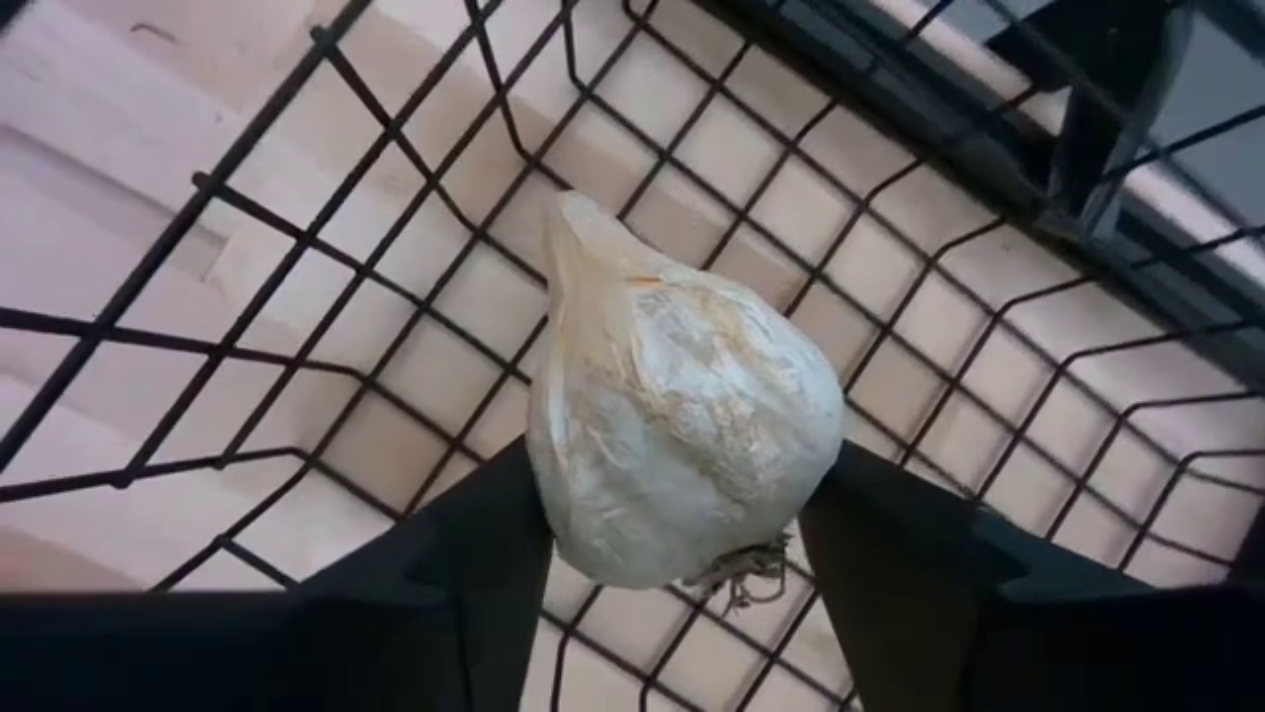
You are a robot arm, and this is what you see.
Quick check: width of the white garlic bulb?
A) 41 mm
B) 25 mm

A)

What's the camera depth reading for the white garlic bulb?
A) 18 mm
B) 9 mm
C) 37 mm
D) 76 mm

D)

